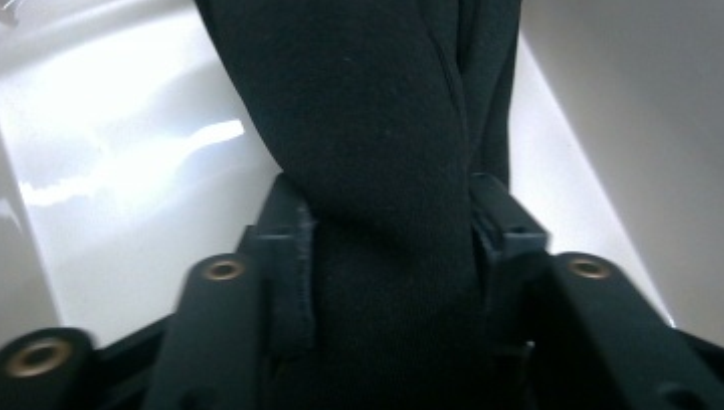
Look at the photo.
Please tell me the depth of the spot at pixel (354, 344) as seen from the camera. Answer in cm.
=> 8.9 cm
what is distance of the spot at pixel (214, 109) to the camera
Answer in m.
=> 0.148 m
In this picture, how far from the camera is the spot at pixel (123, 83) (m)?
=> 0.143 m
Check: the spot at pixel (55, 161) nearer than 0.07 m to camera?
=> No
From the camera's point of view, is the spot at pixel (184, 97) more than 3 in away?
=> Yes
